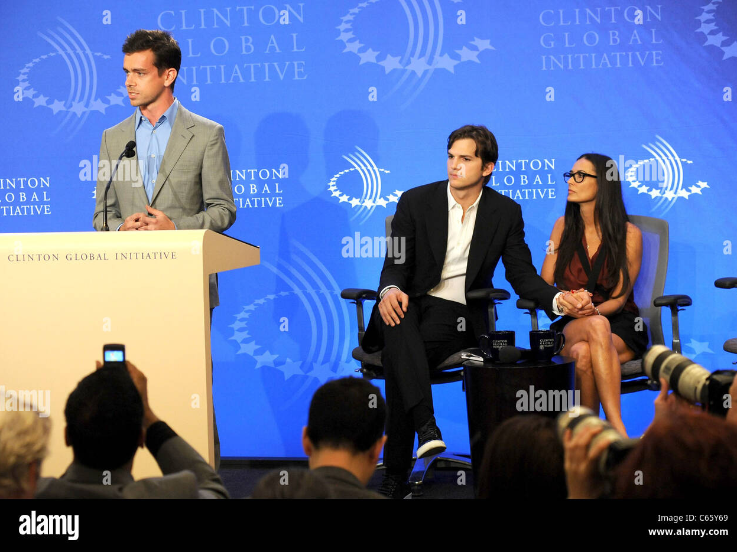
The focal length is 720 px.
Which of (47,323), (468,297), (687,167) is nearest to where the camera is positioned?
(47,323)

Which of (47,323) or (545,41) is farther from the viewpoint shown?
(545,41)

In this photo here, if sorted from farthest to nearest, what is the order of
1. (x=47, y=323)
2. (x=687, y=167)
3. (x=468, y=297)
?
(x=687, y=167), (x=468, y=297), (x=47, y=323)

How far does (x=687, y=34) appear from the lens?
392 cm

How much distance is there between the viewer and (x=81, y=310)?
2.19m

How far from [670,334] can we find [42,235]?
3.22m

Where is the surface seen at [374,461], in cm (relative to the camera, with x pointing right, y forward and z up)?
(1, 165, -43)

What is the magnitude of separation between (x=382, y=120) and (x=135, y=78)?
162 centimetres

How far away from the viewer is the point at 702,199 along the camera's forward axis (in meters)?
3.95

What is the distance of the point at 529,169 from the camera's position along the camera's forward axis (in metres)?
4.11

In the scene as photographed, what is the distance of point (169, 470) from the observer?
158 centimetres

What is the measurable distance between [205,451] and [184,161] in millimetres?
1371

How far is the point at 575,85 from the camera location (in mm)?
4043

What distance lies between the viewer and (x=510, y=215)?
3423mm

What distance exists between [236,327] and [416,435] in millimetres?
1262

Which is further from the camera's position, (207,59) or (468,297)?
(207,59)

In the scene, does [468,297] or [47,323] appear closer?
[47,323]

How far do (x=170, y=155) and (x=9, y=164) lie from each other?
2.19 metres

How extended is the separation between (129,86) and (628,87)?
2.63 metres

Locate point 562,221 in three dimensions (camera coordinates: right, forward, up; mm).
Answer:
(946, 3515, 268)

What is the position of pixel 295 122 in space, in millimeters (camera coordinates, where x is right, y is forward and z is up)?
(-436, 4300, 915)

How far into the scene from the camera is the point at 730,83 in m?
3.90

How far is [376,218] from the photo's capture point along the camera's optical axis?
425cm
